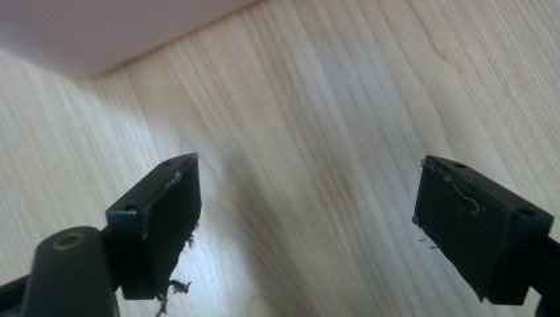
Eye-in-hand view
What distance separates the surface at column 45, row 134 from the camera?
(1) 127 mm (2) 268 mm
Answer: (1)
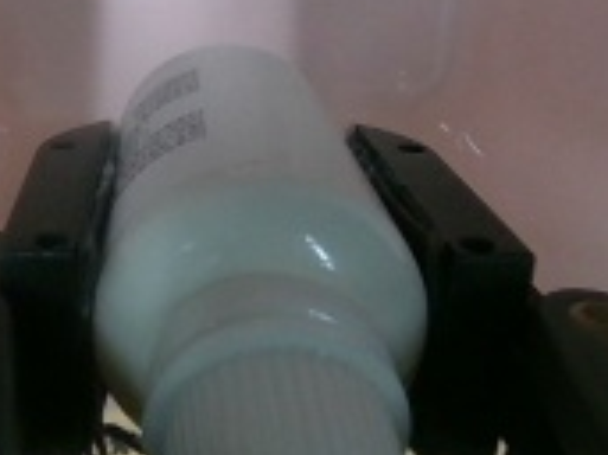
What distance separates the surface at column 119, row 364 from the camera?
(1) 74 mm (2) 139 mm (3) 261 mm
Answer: (1)
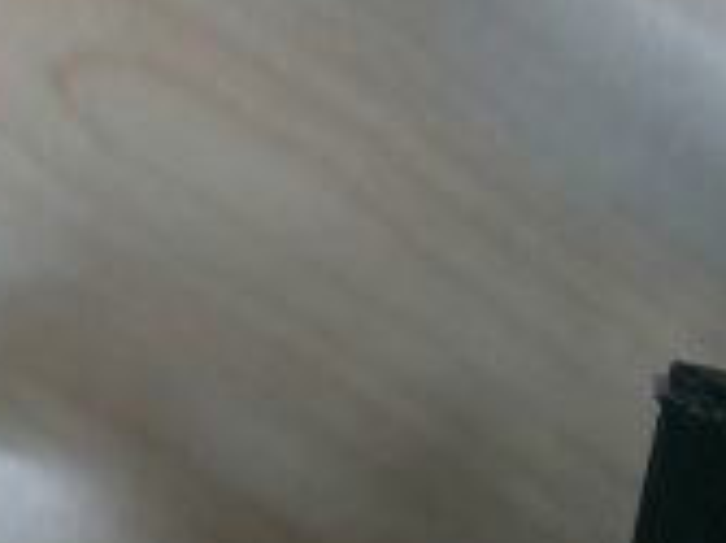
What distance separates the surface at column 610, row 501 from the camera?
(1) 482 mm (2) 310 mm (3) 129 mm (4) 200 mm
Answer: (3)
